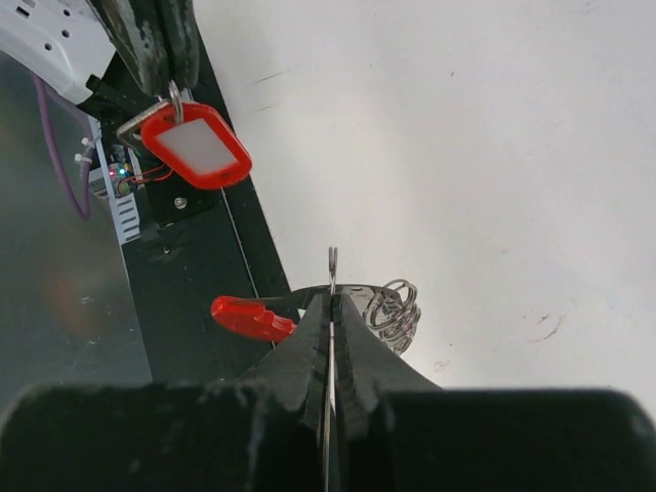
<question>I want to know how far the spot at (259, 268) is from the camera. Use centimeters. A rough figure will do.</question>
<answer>Roughly 48 cm.</answer>
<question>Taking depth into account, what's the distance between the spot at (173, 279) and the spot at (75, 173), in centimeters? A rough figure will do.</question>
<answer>About 19 cm, straight-line.</answer>
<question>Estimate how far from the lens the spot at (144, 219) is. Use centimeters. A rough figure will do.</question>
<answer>Looks like 51 cm.</answer>
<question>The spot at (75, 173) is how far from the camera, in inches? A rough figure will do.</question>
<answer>Approximately 21 in.</answer>
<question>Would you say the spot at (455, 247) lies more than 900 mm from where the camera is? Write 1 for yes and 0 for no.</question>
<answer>0</answer>
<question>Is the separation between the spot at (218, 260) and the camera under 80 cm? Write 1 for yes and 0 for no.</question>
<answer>1</answer>
